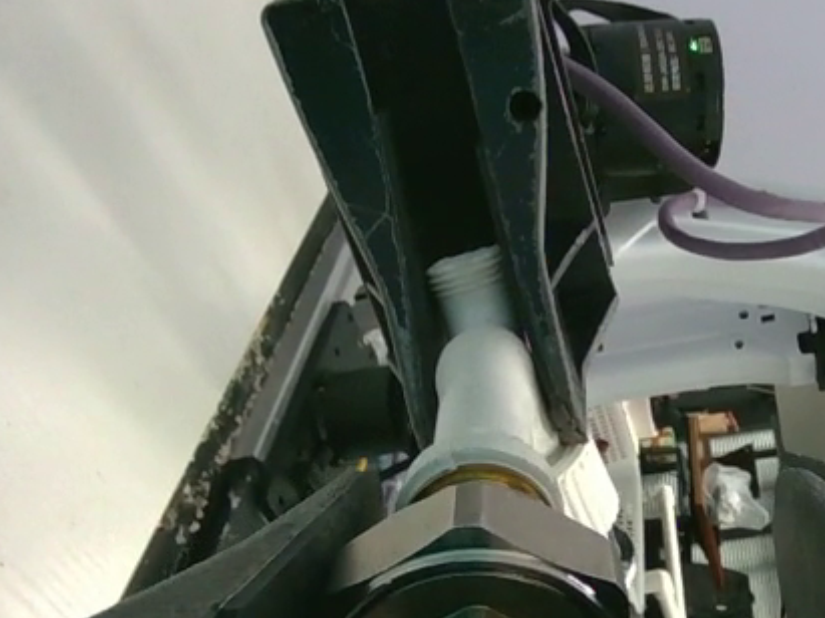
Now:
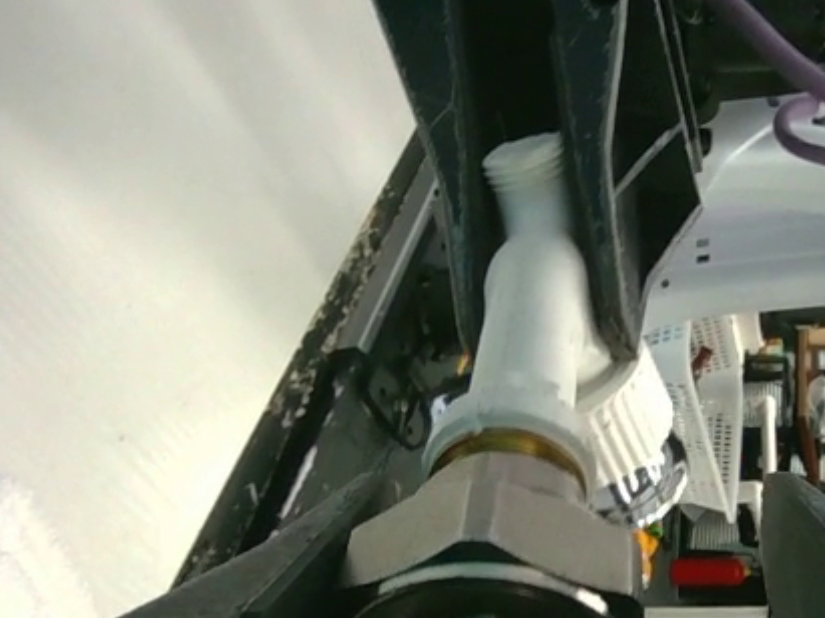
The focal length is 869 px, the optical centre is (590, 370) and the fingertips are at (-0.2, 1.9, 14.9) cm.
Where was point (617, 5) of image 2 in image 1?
[538, 118]
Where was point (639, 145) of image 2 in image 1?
[561, 243]
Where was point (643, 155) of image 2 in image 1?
[567, 252]
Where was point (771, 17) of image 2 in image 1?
[665, 126]
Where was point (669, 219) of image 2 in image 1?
[587, 311]
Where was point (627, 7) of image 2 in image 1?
[546, 120]
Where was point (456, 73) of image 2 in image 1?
[389, 184]
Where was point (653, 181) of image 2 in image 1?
[570, 277]
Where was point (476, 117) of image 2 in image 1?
[410, 224]
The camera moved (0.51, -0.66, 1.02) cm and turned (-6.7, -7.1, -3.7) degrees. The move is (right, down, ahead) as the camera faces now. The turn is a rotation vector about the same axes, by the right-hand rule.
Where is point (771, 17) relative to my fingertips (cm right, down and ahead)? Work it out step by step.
Match in image 1: (665, 126)
Lens distortion: too large to triangulate
Estimated depth: about 28.2 cm
Right of the camera = (x - centre x) * depth / focal length = (771 - 590) * 28.2 / 869 = 5.9 cm
Down from the camera = (y - centre y) * depth / focal length = (17 - 370) * 28.2 / 869 = -11.5 cm
Offset = (right, down, depth) - fingertips = (5.9, -11.5, 28.2) - (-0.2, 1.9, 14.9) = (6.1, -13.4, 13.3) cm
Between the fingers? no
